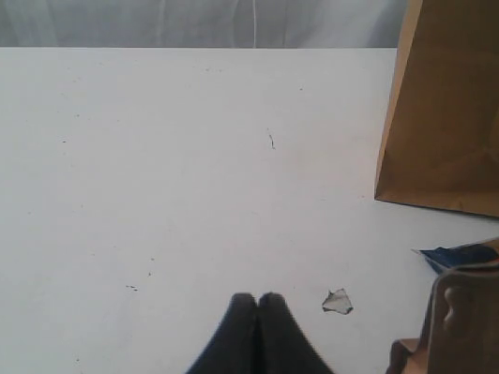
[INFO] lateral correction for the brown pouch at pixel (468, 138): right
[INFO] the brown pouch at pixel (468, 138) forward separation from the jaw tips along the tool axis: 260 millimeters
